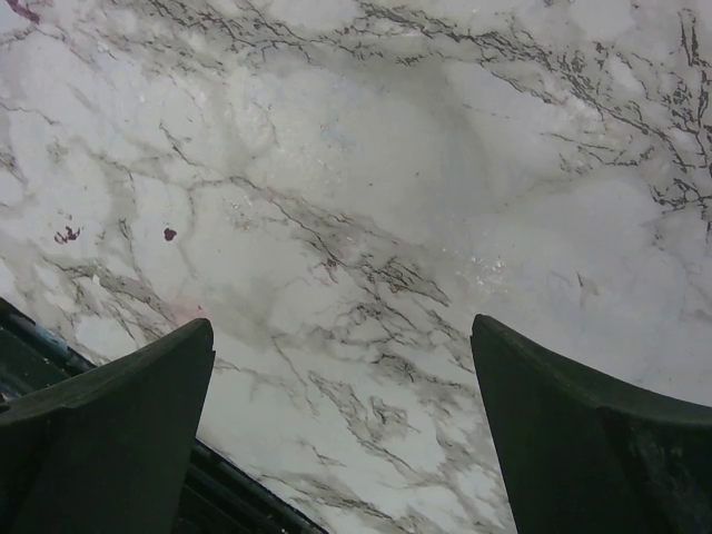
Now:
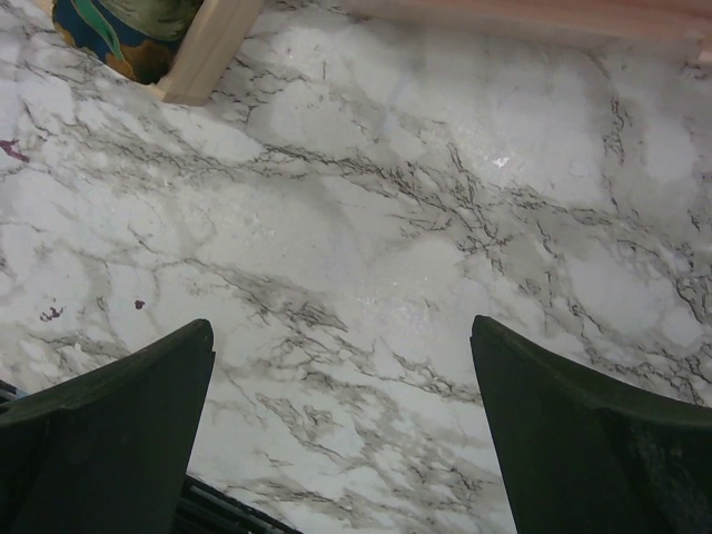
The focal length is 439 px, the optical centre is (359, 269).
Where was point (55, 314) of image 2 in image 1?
[71, 235]
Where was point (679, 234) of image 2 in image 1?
out of view
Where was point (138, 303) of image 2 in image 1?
[168, 232]
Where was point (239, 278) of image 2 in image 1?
[303, 212]
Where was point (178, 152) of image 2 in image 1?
[233, 14]
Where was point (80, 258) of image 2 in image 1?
[100, 165]
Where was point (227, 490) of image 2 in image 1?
[261, 478]
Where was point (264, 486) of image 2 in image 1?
[306, 484]
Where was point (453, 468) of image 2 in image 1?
hidden
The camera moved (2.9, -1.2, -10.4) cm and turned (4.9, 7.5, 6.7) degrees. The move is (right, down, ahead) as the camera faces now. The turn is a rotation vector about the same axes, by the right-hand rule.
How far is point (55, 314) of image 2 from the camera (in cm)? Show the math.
Same point in image 1: (71, 235)
Lens distortion: small
Without the rotation = (71, 235) rotated by (-4.9, -7.5, -6.7) degrees = (-20, 312)
Shift in x = -20 - 55 = -75 px
Pixels from centre = -20 - 359 = -379 px
Depth = (focal length × move right - pixels from centre × move ahead) / shift = (439 × 2.9 - (-379) × (-10.4)) / (-75) = (1273.1 - 3941.6) / (-75) = -2668.5 / (-75) = 35.6 cm
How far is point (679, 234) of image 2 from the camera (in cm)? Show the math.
Same point in image 1: out of view, so can't triangulate
Depth ≈ 29.1 cm
